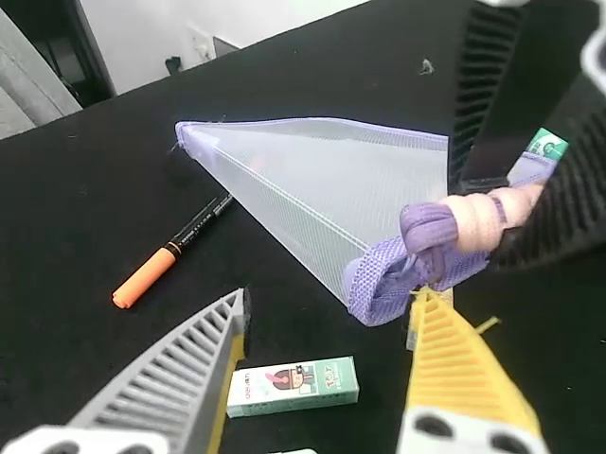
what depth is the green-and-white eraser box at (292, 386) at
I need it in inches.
Approximately 8 inches.
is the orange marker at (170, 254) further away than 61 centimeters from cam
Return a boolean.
False
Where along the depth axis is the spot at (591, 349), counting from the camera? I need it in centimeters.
Looks like 21 centimeters.
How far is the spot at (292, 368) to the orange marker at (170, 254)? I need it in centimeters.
Straight line: 11 centimeters.
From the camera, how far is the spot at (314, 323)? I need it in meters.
I'd say 0.23 meters.
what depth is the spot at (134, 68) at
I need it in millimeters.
Close to 1489 millimeters.
